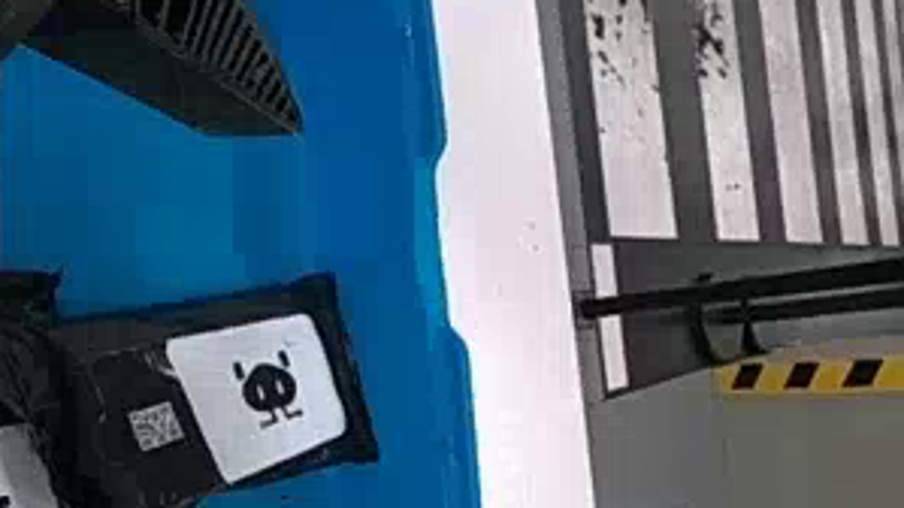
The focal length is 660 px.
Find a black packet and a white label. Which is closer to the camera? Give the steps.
Black packet: pixel (146, 436), depth ≈ 21.7 cm
White label: pixel (252, 367), depth ≈ 25.5 cm
Compare the depths: 21.7 < 25.5
Closer: black packet
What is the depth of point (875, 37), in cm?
462.3
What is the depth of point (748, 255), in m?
2.62
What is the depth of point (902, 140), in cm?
501.1
